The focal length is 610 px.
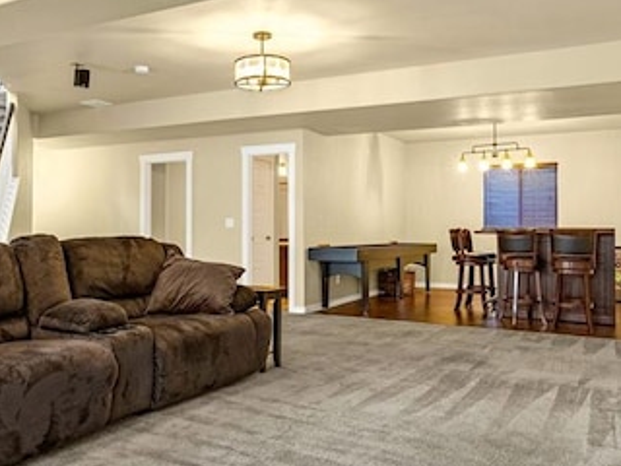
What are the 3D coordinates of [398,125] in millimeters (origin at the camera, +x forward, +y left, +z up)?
(7176, -1009, 1249)

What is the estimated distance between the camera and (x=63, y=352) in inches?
108

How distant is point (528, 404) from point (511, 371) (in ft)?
2.78

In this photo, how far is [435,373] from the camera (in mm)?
4348

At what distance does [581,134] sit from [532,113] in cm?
342

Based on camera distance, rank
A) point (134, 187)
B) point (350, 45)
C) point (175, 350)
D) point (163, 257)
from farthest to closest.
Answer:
1. point (134, 187)
2. point (350, 45)
3. point (163, 257)
4. point (175, 350)

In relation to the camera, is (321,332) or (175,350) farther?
(321,332)

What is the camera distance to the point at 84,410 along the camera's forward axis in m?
2.80

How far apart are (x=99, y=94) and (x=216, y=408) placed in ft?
15.2

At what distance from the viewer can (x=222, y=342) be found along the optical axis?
12.3 ft

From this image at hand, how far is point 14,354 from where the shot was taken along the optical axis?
103 inches

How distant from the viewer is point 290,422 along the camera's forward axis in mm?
3181

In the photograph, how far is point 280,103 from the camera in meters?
6.45

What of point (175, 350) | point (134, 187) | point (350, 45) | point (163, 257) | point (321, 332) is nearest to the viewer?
point (175, 350)

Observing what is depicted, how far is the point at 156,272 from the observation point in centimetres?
411

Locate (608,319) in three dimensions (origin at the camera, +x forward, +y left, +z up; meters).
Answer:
(6.72, -3.17, -0.93)

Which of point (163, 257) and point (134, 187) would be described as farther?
point (134, 187)

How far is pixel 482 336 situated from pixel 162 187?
5758 millimetres

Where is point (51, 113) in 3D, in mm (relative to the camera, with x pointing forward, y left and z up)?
(7794, 3400, 1557)

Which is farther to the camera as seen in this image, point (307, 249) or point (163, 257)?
point (307, 249)

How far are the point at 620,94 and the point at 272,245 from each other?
461cm

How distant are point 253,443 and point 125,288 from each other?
4.96 ft

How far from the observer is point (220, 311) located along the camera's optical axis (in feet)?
13.1
